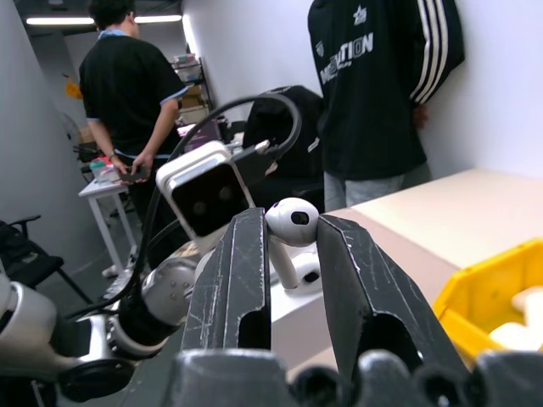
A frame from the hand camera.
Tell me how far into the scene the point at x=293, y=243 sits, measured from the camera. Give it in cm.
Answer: 10.2 cm
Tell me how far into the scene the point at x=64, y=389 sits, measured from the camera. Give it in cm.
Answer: 30.4 cm
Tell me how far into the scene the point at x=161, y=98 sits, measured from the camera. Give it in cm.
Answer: 132.9 cm
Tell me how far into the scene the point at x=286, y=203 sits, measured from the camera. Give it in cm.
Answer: 10.6 cm
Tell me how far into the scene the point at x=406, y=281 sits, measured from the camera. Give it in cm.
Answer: 6.7 cm
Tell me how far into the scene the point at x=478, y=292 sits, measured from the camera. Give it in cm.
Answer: 36.3 cm
